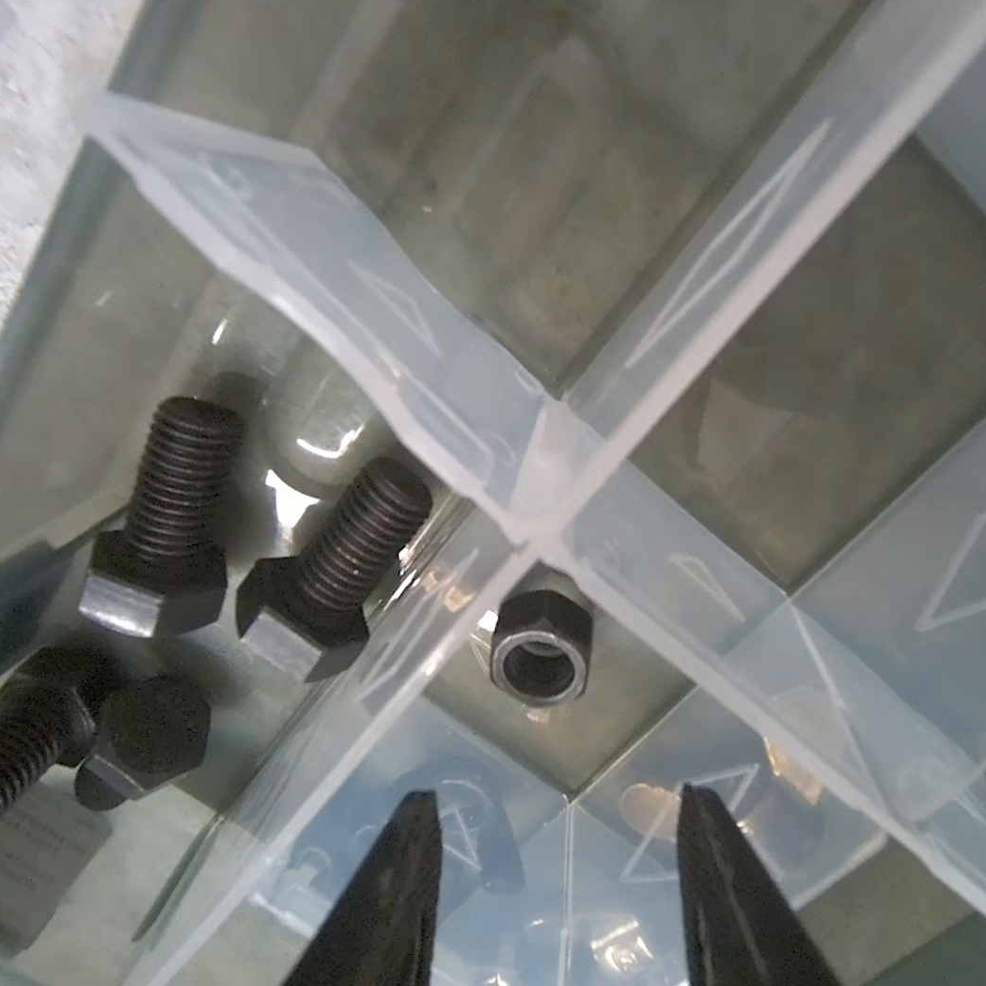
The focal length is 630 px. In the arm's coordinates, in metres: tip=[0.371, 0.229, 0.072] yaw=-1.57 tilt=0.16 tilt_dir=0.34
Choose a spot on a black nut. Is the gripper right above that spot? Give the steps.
Black nut: at (541, 645)
Spot straight below the gripper: (562, 654)
Error right in the picture ≈ -0.005 m
Error up in the picture ≈ -0.003 m
Picture right, in the arm's axes = (cos(yaw), sin(yaw)) = (cos(-1.57), sin(-1.57)) = (0.001, -1.000)
Picture up, in the arm's axes = (-sin(yaw), cos(yaw)) = (1.000, 0.001)
Move = error right × picture right + error up × picture up = -0.005 × (0.001, -1.000) + (-0.003) × (1.000, 0.001) = (-0.003, 0.005) m
Goal = tip + move = (0.371, 0.229) + (-0.003, 0.005) = (0.368, 0.234) m
Distance to move = √((-0.003)² + 0.005²) = 0.006 m
Lined up (within 0.02 m)? 0.006 < 0.02, so yes
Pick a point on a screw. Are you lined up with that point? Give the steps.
Screw: at (46, 699)
Spot straight below the gripper: (562, 654)
Error right in the picture ≈ -0.118 m
Error up in the picture ≈ -0.015 m
Picture right, in the arm's axes = (cos(yaw), sin(yaw)) = (cos(-1.57), sin(-1.57)) = (0.001, -1.000)
Picture up, in the arm's axes = (-sin(yaw), cos(yaw)) = (1.000, 0.001)
Move = error right × picture right + error up × picture up = -0.118 × (0.001, -1.000) + (-0.015) × (1.000, 0.001) = (-0.015, 0.118) m
Goal = tip + move = (0.371, 0.229) + (-0.015, 0.118) = (0.356, 0.347) m
Distance to move = √((-0.015)² + 0.118²) = 0.119 m
Lined up (within 0.02 m)? 0.119 ≥ 0.02, so no
